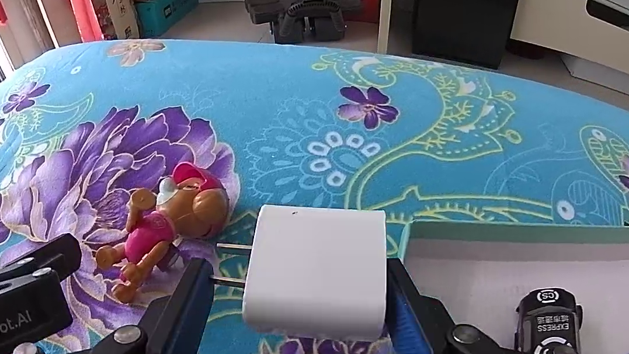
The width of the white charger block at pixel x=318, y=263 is 4.1 centimeters.
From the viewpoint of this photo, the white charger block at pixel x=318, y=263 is 10.3 centimeters away.
